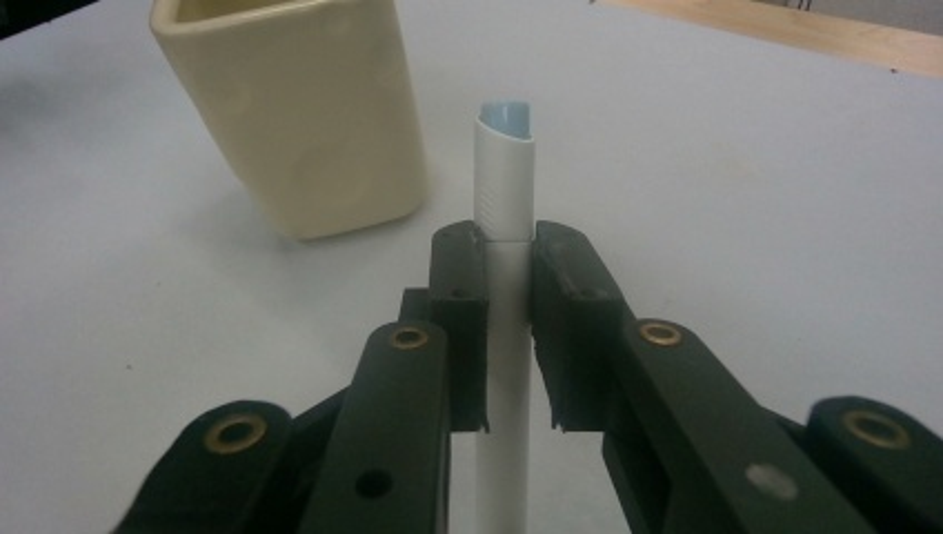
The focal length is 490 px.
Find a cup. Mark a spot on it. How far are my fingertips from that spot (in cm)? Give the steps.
Where the fingertips would meet: at (509, 294), depth ~ 11.2 cm
Cup: at (290, 65), depth ~ 16.5 cm
Forward = object depth - fingertip depth = 16.5 - 11.2 = 5.3 cm
Right of the fingertips ~ -7.1 cm
Down from the fingertips ~ -7.5 cm
Distance = sqrt(forward**2 + right**2 + down**2) = sqrt(5.3**2 + (-7.1)**2 + (-7.5)**2) = 11.6 cm
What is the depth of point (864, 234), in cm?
21.6
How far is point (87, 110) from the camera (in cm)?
33.0
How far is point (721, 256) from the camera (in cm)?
21.4
